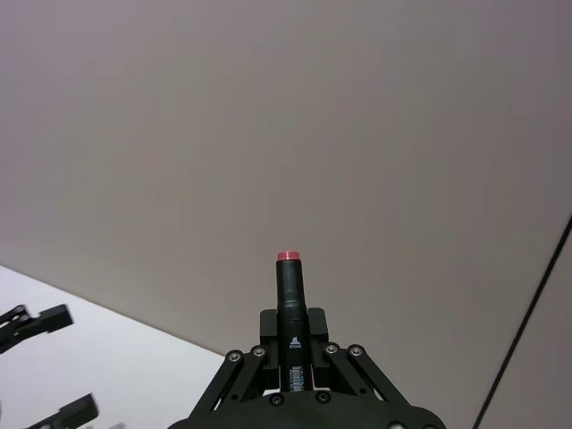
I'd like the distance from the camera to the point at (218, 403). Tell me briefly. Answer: The distance from the camera to the point at (218, 403) is 0.128 m.
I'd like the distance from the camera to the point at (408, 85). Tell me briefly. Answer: The distance from the camera to the point at (408, 85) is 0.263 m.
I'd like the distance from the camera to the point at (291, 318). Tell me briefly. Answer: The distance from the camera to the point at (291, 318) is 0.158 m.
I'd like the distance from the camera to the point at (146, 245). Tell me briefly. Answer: The distance from the camera to the point at (146, 245) is 0.445 m.
